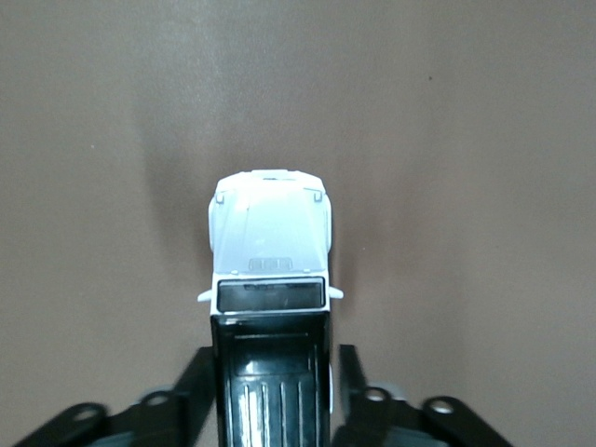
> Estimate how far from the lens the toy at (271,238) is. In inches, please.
5.5 in
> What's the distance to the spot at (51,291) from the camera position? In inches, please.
6.6 in
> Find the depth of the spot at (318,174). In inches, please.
6.7 in
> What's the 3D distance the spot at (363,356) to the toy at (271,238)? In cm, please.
8.8 cm
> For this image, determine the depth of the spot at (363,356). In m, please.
0.185 m
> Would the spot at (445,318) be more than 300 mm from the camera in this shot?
No
